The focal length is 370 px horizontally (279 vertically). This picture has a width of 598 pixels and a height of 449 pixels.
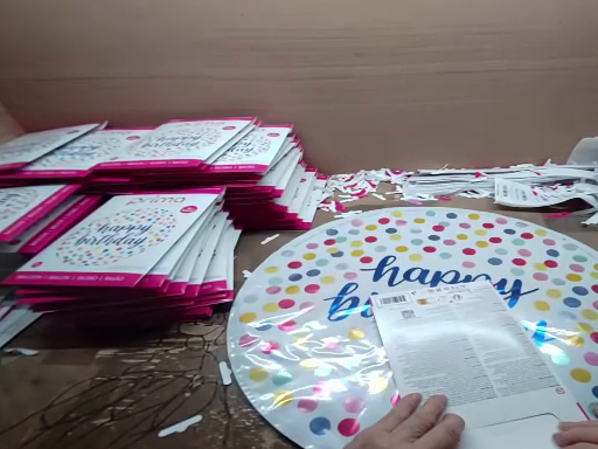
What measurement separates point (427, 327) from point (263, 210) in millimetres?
306

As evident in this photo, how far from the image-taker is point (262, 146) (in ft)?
1.77

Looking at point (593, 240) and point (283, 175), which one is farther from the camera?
point (283, 175)

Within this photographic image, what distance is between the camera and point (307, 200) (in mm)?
590

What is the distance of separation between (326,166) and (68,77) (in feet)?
1.31

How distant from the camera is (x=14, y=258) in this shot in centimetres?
44.4

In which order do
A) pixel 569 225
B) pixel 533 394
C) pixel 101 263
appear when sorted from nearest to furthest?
pixel 533 394, pixel 101 263, pixel 569 225

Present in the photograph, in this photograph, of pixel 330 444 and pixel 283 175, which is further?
pixel 283 175

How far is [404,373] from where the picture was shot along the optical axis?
279 millimetres

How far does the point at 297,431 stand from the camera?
26.0 cm

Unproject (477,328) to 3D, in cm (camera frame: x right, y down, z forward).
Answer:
(16.6, 12.9, 30.6)

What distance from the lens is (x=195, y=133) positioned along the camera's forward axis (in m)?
0.57

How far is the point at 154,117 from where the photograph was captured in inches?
27.86

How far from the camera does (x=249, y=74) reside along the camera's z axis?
0.61m

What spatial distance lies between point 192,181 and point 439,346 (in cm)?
37.2

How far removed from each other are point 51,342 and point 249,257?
220 millimetres

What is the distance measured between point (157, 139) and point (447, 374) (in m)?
0.52

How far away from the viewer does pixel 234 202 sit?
518 millimetres

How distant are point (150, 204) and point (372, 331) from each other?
31.4 cm

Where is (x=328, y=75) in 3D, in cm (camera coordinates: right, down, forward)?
(5.0, -27.6, 58.0)

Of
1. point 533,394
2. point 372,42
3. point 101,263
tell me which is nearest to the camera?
point 533,394

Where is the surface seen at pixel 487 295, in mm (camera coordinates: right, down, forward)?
(194, 95, 343)
